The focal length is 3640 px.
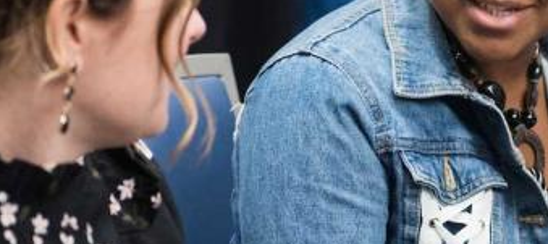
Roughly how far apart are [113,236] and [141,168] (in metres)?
0.20

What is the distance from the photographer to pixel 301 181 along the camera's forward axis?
353 centimetres

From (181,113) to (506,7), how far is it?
0.47 m

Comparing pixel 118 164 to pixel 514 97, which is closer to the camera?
pixel 118 164

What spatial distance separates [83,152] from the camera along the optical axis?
9.78ft

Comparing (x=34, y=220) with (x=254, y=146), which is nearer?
(x=34, y=220)

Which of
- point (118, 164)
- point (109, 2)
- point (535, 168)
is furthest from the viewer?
point (535, 168)

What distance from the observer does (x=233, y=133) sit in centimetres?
411

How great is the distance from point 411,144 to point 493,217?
0.15 m

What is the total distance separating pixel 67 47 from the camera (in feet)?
9.15

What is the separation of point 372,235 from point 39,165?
2.42 feet

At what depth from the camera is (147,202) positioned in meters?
3.31

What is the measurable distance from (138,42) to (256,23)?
5.33m

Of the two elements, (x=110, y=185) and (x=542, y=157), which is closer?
(x=110, y=185)

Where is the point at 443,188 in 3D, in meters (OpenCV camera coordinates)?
(0.17, 0.07, 3.65)

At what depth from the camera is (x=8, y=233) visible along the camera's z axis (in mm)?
2851

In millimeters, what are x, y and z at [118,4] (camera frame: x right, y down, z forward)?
(-120, -91, 2813)

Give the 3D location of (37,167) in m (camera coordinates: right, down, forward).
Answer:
(-0.19, 0.04, 2.90)

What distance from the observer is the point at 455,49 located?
3.82 metres

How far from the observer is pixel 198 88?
4049 mm

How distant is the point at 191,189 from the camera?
13.2 feet

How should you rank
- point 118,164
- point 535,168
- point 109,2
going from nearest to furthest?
point 109,2 < point 118,164 < point 535,168

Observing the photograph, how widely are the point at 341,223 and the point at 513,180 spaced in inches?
11.3
